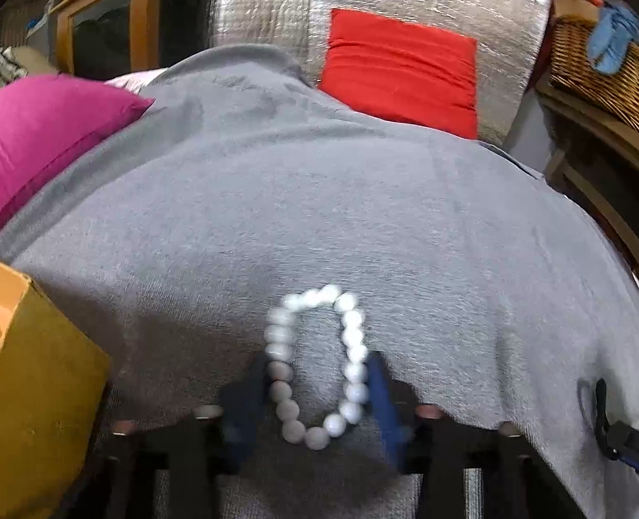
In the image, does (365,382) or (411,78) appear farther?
(411,78)

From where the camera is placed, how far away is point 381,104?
532mm

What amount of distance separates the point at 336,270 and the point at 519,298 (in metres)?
0.131

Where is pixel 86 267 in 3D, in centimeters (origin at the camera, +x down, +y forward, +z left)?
(0.1, 14.1, 15.5)

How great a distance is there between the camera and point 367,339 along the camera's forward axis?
0.426ft

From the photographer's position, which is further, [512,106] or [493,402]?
[512,106]

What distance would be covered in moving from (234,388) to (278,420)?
0.089 ft

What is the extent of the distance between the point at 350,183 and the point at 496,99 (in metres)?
0.776

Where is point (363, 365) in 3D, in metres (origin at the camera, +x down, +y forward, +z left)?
(0.046, 0.115, -0.019)

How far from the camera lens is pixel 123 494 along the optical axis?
35 millimetres

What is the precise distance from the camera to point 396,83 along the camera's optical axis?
21.02 inches

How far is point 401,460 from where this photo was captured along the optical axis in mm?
62

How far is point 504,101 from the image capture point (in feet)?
2.053

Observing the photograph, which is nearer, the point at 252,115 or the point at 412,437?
the point at 412,437

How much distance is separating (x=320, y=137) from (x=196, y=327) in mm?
271

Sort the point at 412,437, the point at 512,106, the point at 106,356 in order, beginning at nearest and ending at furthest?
the point at 412,437
the point at 106,356
the point at 512,106

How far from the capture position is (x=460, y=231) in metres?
0.206

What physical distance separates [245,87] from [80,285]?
1.129 feet

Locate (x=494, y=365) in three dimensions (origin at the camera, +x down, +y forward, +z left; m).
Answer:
(0.054, 0.122, -0.094)

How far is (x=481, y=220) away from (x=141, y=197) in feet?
0.974

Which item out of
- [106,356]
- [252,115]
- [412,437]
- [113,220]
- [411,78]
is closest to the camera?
[412,437]

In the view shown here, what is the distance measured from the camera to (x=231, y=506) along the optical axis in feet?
0.232

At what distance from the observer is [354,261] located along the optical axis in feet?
0.547
